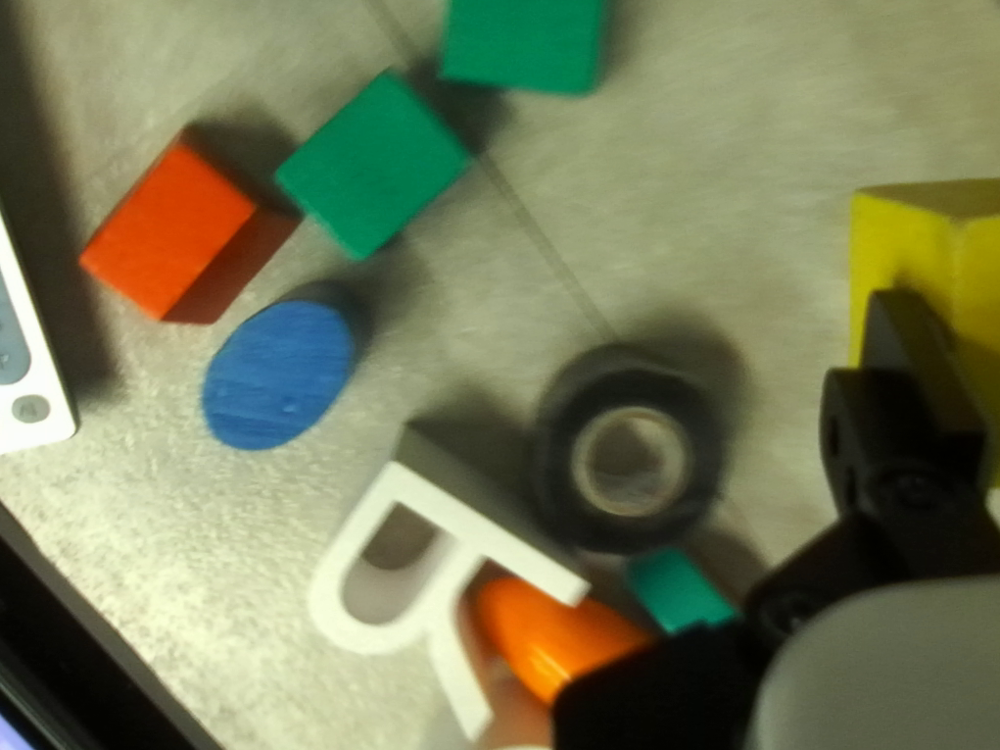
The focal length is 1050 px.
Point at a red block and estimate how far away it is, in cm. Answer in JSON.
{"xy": [186, 240], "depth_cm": 27.1}
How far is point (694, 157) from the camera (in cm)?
31.0
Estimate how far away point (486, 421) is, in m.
0.318
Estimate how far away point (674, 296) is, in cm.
31.7
